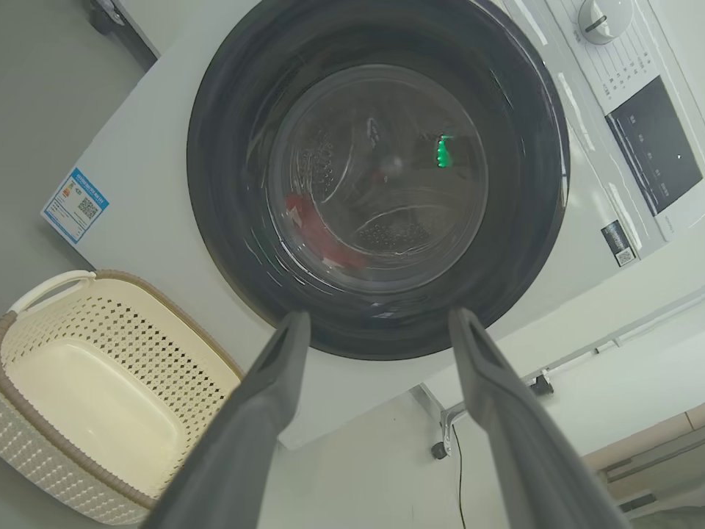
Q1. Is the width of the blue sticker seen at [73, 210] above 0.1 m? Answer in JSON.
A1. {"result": false}

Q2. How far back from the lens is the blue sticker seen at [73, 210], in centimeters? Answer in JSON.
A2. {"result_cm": 45.6}

